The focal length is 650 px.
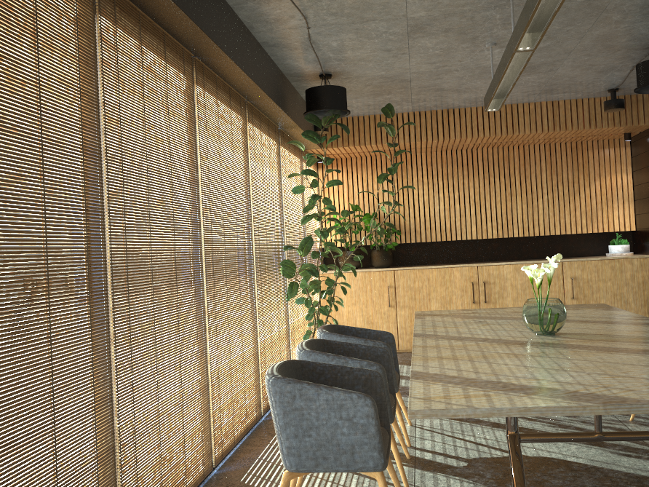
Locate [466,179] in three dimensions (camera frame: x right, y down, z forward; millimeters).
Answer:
(2250, -1013, 10134)

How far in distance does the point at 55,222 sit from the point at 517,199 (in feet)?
27.3

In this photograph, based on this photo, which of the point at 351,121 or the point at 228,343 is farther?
the point at 351,121

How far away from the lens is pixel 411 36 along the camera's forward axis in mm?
5866

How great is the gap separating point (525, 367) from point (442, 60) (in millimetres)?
4260

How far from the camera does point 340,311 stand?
981 cm

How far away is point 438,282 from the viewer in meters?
9.60

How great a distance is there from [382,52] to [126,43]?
3.21 meters

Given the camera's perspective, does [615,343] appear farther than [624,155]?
No

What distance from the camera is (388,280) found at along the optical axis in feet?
31.9

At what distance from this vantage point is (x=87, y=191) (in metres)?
3.16

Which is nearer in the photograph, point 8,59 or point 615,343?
point 8,59

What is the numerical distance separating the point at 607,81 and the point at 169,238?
6.17 metres

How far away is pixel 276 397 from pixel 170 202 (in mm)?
1520

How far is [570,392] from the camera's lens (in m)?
2.68

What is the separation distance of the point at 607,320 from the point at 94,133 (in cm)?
387

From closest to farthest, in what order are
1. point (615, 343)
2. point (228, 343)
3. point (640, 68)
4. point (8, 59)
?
point (8, 59) < point (615, 343) < point (228, 343) < point (640, 68)

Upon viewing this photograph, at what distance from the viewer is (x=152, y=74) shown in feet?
13.2

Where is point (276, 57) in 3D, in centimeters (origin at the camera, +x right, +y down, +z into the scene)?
(-46, -182, 630)

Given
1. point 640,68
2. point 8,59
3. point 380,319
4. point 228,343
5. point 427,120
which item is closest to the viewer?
point 8,59

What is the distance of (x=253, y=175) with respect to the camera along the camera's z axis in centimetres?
636

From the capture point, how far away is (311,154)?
23.2 feet

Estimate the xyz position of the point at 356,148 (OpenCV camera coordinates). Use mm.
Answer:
(476, -1397, 9432)
